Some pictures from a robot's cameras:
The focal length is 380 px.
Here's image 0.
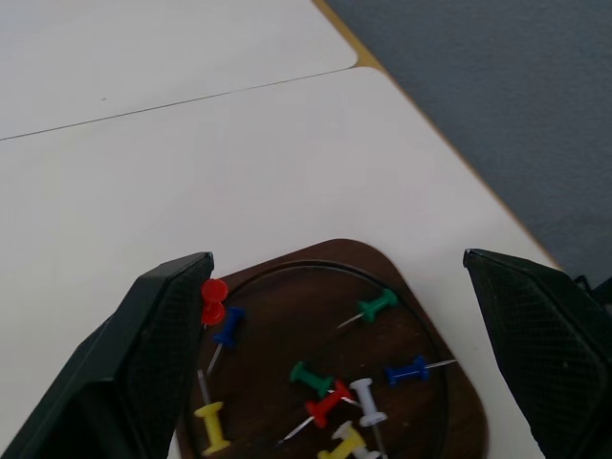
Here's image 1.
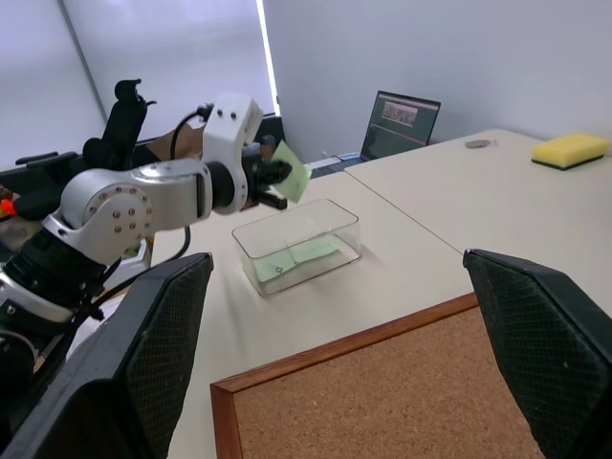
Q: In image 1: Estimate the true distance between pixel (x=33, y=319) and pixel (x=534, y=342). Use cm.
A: 32.2cm
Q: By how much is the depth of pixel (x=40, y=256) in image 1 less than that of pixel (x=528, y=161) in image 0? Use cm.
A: 17.5cm
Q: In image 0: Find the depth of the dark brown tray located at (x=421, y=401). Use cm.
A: 18.6cm
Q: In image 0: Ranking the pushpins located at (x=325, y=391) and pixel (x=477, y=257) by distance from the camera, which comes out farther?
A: The pushpins located at (x=325, y=391)
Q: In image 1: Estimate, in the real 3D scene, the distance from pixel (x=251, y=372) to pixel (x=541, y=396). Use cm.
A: 29.5cm
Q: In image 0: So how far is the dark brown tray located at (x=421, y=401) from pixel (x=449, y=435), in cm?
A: 1.9cm
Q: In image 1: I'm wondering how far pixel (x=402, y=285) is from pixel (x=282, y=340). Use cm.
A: 15.1cm
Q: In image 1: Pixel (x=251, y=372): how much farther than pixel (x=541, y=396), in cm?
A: 26.4cm
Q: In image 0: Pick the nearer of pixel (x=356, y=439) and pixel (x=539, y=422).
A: Pixel (x=539, y=422)
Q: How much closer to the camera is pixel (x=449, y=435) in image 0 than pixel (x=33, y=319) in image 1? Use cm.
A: 9.8cm
